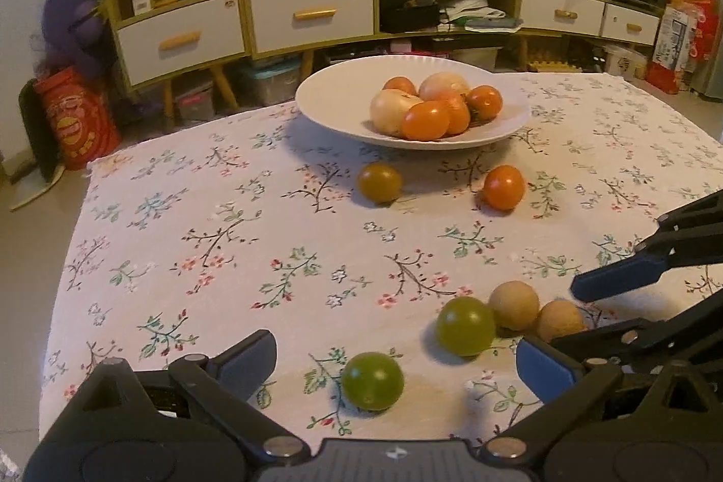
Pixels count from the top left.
How far away does the white plate sit from the point where this was shot? Round it. 0.34 m
How far away does the orange fruit @ 503,186 sit from the point where this was shot? Round it. 0.26 m
How far away does the olive fruit @ 379,182 sit from the point where this was shot? Round it. 0.26 m
How far away does the darker green fruit @ 372,380 sit from the point where this was shot? Round it. 0.16 m
Determine the physical width of the olive fruit @ 379,182. Round it. 0.03 m
